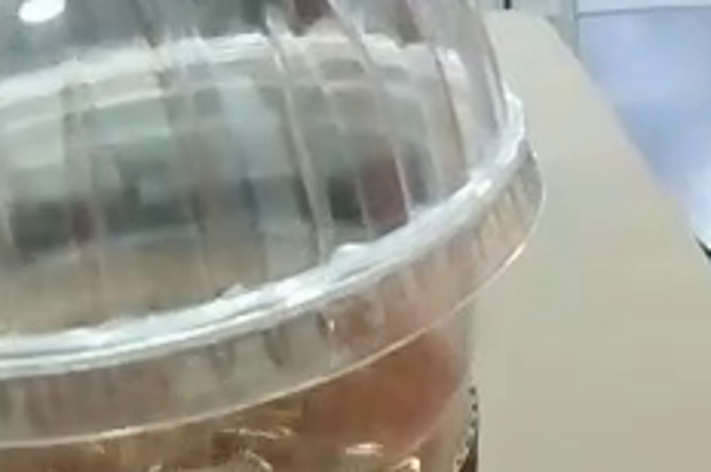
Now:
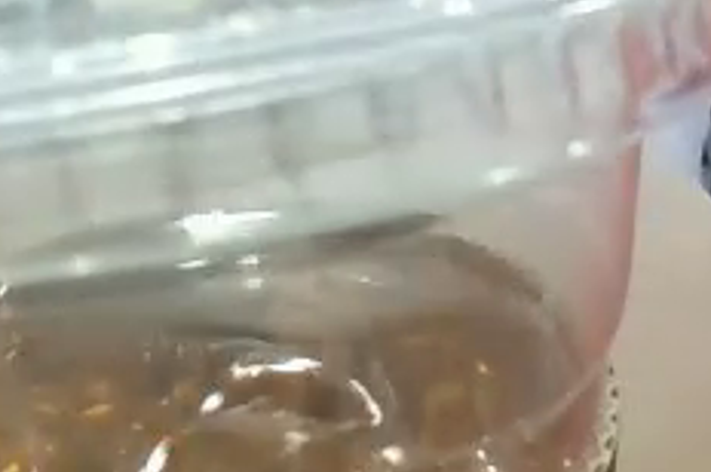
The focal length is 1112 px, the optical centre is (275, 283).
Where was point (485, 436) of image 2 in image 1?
moved
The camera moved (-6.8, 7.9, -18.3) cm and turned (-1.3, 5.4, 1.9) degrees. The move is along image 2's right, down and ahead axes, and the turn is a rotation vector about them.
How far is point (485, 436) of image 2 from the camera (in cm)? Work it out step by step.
In image 1: it moved, so can't triangulate
Estimated depth ~ 7.1 cm
